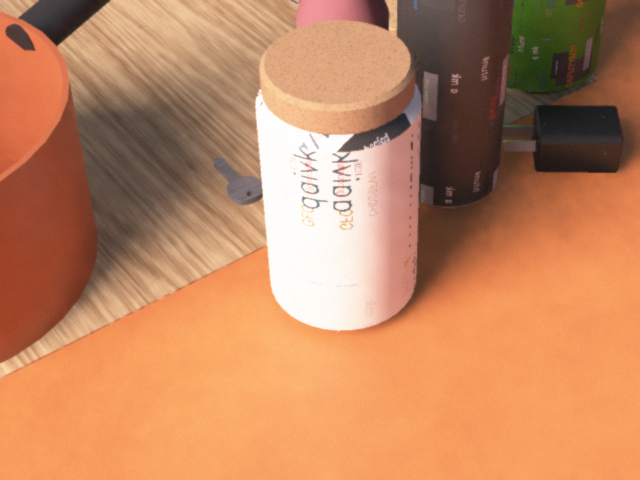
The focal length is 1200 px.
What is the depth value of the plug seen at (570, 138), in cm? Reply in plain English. Around 60.5 centimetres.
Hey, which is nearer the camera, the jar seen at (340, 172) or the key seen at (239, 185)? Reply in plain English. Pretty sure it's the jar.
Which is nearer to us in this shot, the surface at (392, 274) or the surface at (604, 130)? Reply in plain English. Should be the surface at (392, 274).
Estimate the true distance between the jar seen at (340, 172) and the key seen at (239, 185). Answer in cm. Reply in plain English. Around 15.0 centimetres.
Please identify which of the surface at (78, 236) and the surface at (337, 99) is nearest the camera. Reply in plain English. Closer: the surface at (337, 99)
